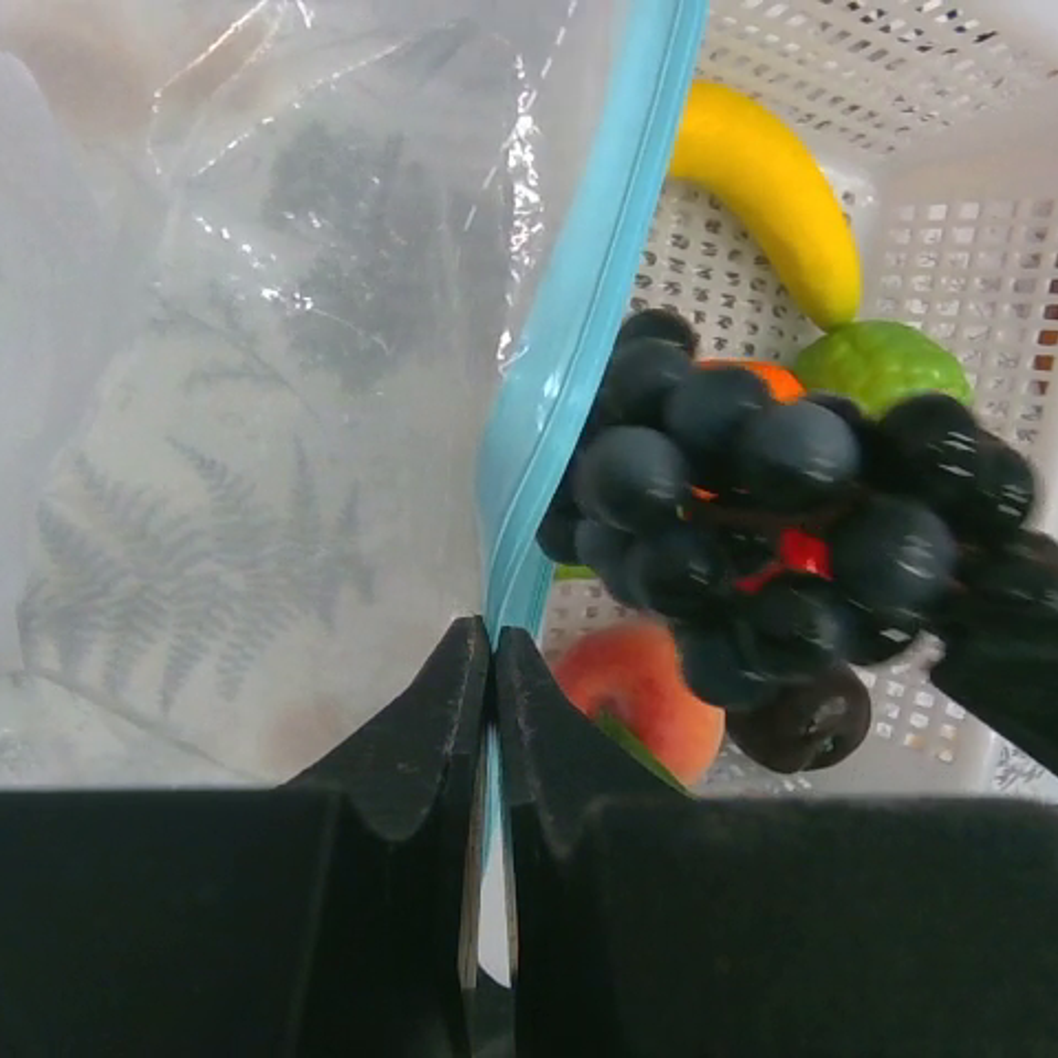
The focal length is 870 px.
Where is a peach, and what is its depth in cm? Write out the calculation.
Pixel: (620, 671)
Opposite edges: (580, 640), (721, 738)
Size in the image = √((721 - 580)² + (738 - 640)²) = 172 px
Real size ≈ 6.6 cm
Depth = focal length × real size / size in the image = 870 × 6.6 / 172 = 33.4 cm
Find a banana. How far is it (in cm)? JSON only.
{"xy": [739, 153], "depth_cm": 32.0}
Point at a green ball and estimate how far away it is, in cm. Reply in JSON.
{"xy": [876, 362], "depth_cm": 34.6}
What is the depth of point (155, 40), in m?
0.26
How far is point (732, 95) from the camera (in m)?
0.32
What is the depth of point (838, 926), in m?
0.03
